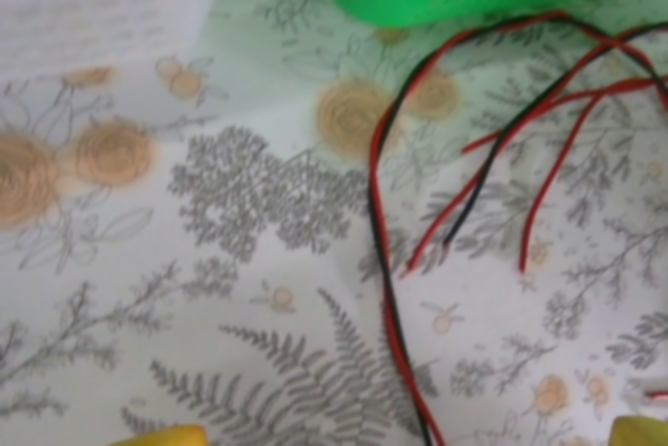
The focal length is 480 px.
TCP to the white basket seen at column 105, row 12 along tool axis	9 centimetres
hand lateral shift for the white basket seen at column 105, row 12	9 centimetres left
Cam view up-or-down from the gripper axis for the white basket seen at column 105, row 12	up
